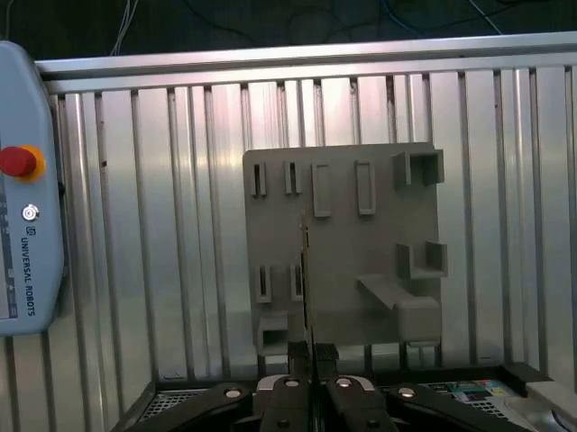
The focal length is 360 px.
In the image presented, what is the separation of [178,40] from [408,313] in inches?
48.44

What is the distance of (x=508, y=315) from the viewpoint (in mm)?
396

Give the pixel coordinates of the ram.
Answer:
(306,261)

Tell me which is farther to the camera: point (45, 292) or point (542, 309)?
point (542, 309)

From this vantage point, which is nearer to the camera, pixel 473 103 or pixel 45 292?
pixel 45 292

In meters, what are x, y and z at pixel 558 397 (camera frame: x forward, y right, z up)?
(0.316, 0.242, -0.158)

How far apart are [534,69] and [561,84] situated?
3.3 centimetres

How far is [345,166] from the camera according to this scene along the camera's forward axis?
1.251 ft

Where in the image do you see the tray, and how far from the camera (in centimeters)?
[379, 225], 38.4 centimeters

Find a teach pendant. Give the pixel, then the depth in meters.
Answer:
[22,225], 0.353 meters

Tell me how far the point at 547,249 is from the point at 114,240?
480 millimetres

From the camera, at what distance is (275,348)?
1.165 feet

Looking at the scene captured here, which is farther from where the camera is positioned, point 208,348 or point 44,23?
point 44,23

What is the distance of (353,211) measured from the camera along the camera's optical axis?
0.383m

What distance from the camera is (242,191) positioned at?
38.9 cm

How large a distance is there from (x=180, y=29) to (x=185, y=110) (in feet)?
3.217

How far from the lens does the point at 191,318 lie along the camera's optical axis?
0.392m

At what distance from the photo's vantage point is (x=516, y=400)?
1.109 feet

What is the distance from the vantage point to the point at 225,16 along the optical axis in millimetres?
1175

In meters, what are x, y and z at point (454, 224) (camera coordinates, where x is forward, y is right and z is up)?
(0.392, 0.185, -0.004)
